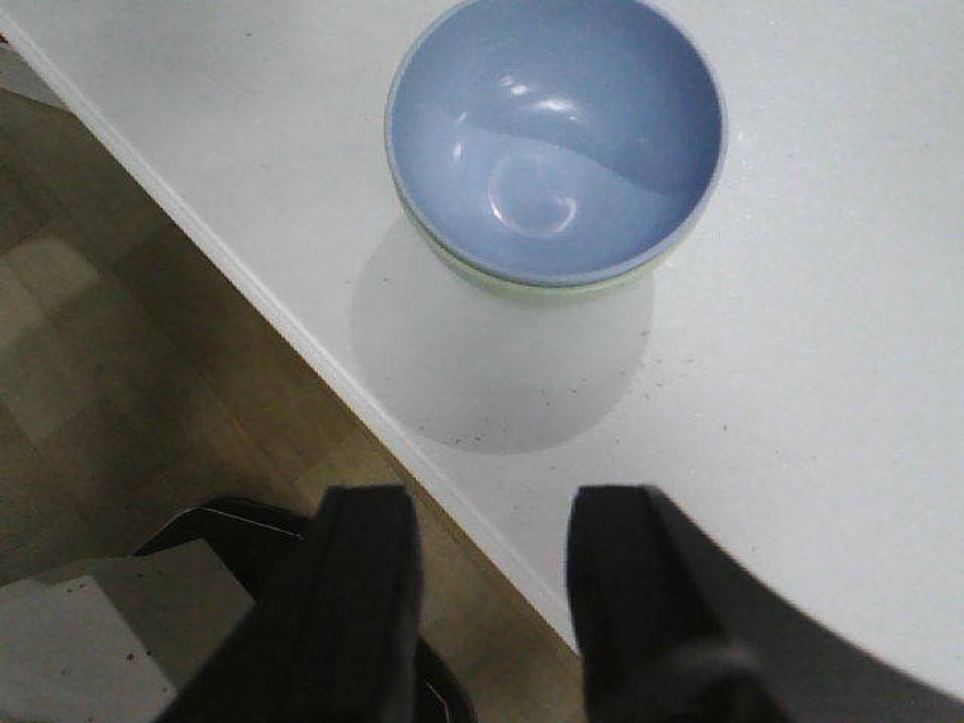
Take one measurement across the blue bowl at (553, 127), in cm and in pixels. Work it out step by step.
True span ≈ 13.1 cm
Opposite edges: (386, 143), (720, 143)
Span in pixels = 720 − 386 = 334 px
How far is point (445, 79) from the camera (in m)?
0.325
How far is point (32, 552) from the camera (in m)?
1.121
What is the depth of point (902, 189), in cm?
35.2
